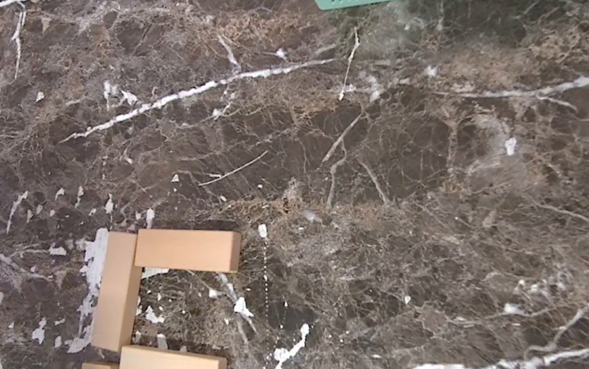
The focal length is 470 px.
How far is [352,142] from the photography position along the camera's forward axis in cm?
36.0

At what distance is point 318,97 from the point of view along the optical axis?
14.90 inches

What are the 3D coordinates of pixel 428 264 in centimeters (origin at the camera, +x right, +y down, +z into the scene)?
(9.3, 5.2, 32.0)

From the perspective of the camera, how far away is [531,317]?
288mm

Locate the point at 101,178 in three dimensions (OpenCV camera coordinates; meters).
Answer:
(-0.175, -0.004, 0.450)

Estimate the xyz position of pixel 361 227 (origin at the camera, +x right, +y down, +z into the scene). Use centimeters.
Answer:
(5.0, 3.0, 34.4)

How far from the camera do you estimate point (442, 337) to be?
0.307 m

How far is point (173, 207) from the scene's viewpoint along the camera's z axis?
16.22 inches

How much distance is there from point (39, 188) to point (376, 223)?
0.336 meters

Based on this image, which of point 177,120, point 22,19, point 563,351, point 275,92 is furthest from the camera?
point 22,19

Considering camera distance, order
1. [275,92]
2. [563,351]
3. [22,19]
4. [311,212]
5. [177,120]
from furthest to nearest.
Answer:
[22,19]
[177,120]
[275,92]
[311,212]
[563,351]

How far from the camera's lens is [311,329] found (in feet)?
1.128

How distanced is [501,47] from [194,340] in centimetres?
30.9

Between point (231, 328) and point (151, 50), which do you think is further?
point (151, 50)

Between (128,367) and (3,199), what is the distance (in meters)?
0.229

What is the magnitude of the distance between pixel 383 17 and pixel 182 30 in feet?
0.611

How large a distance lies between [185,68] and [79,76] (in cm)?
12.4

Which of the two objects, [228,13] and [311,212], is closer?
[311,212]

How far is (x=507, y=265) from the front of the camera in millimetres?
300

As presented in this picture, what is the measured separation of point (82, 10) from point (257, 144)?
0.818 feet

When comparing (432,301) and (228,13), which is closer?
(432,301)

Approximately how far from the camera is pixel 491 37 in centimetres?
33.5

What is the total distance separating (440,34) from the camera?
350 mm
